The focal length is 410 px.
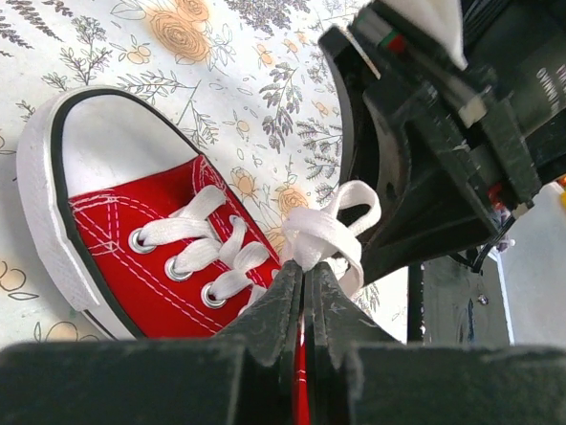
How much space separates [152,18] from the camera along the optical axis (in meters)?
0.284

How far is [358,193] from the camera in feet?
0.484

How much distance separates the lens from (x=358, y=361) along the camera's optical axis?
32 mm

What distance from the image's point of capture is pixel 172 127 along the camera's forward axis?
19.6 cm

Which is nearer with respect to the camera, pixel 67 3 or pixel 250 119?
pixel 67 3

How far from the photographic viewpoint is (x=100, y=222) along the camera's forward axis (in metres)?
0.151

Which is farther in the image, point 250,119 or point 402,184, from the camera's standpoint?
point 250,119

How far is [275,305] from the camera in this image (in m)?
0.097

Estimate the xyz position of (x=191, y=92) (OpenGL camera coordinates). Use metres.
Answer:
(-0.059, 0.078, -0.274)

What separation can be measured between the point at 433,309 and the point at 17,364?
325 millimetres

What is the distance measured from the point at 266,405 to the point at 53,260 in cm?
13.6

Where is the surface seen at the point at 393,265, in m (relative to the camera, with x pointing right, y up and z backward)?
(0.057, -0.027, -0.206)

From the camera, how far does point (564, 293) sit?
502mm

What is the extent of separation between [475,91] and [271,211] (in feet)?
0.536

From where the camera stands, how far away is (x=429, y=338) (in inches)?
11.76

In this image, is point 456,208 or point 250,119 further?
point 250,119

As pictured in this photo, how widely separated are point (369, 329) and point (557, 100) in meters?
0.125
